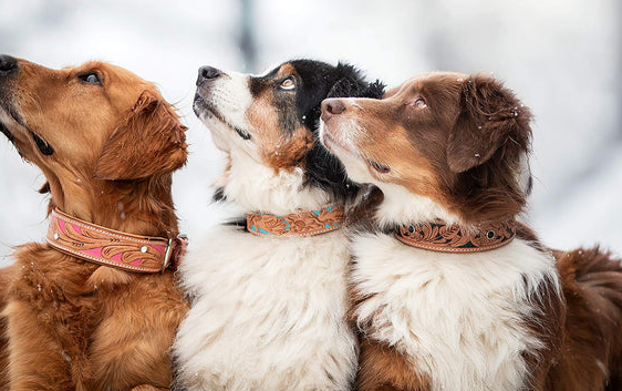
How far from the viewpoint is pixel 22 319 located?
296 centimetres

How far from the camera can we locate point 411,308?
2.99m

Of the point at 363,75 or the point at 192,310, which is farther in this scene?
the point at 363,75

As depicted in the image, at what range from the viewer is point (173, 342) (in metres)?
3.09

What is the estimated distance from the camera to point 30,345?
2.91 meters

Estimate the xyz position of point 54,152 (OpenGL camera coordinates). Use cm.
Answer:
(-107, 18, -322)

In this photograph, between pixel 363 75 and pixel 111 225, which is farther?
pixel 363 75

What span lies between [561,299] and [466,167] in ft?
2.32

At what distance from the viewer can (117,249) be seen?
3103 millimetres

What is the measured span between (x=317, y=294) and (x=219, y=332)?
43 centimetres

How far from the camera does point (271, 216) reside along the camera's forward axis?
3.39 meters

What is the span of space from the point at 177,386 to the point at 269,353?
0.39 metres

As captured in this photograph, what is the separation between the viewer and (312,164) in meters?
3.44

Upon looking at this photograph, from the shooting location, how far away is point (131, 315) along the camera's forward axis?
3024 mm

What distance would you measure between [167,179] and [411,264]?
1.14m

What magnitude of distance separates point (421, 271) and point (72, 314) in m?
1.38

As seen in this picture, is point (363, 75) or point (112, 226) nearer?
point (112, 226)

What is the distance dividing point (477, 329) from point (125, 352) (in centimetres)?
136

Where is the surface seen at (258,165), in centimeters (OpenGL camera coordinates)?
(-24, 13, -347)

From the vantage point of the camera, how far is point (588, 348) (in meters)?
3.48

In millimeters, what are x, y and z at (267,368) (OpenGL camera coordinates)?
(-175, -690, -3070)
